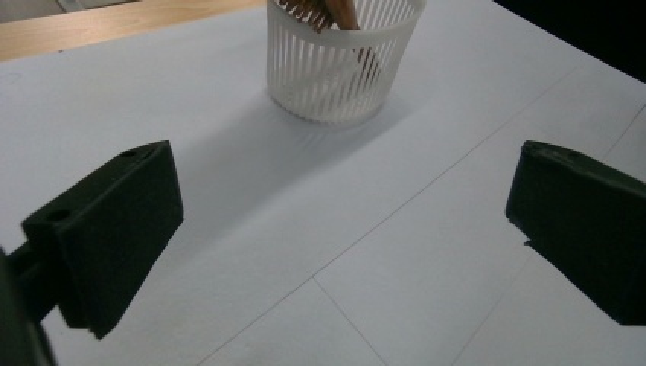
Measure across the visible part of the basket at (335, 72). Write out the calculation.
Physical size ≈ 11.1 cm
Edges: (267, 61), (399, 61)
Apparent size = 399 − 267 = 132 px
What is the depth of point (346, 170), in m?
0.272
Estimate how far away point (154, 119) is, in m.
0.268
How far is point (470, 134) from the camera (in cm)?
32.7
